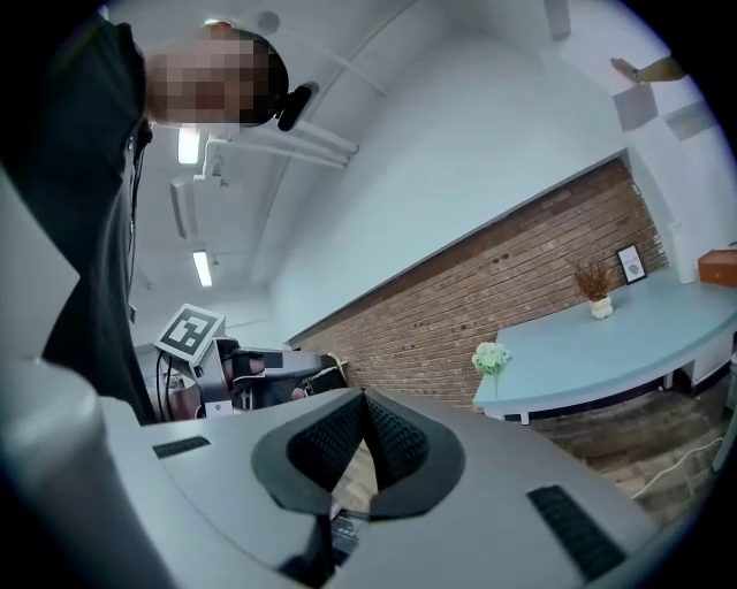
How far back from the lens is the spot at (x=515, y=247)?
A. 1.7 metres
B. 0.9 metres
B
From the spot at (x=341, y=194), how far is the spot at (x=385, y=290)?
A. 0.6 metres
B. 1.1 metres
B
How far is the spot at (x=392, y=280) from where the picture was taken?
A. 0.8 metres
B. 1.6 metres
B
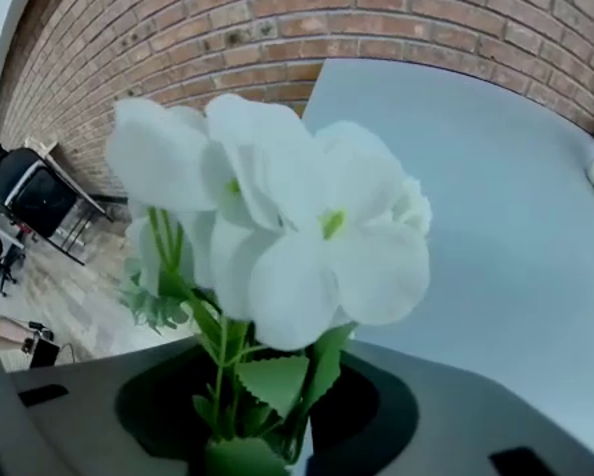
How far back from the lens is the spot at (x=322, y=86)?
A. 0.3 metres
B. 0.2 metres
A
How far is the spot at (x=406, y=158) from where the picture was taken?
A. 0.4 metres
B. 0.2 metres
B
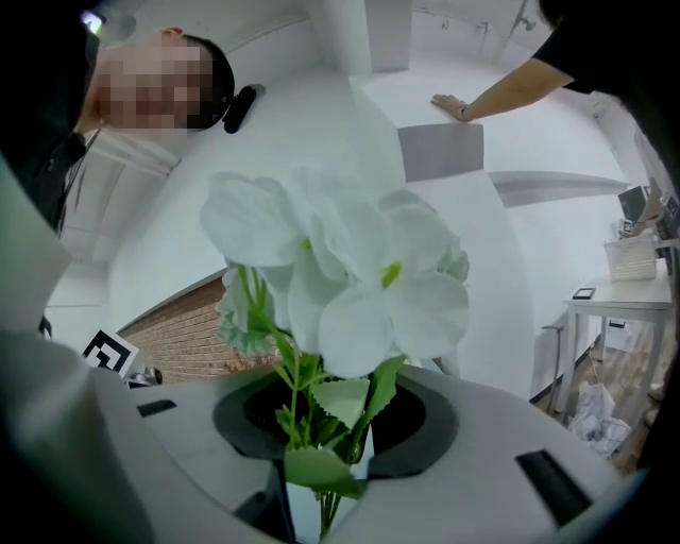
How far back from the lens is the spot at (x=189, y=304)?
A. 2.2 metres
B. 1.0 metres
B
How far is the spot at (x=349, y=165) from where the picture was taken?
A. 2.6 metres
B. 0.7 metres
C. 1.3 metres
B
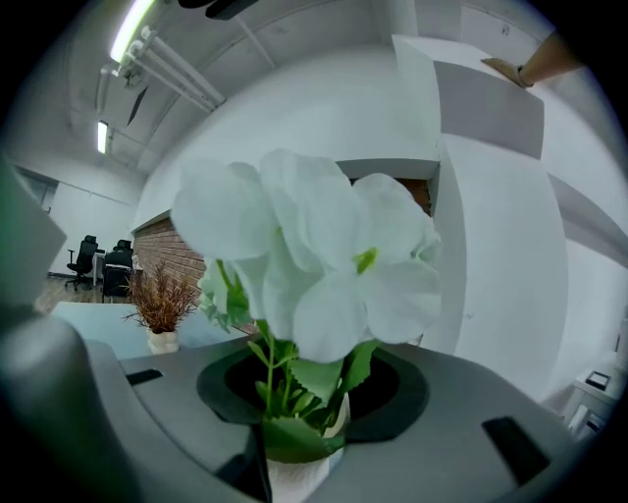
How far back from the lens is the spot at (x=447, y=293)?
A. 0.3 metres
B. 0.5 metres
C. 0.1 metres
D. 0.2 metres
A
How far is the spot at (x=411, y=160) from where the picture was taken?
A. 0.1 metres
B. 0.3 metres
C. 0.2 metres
B
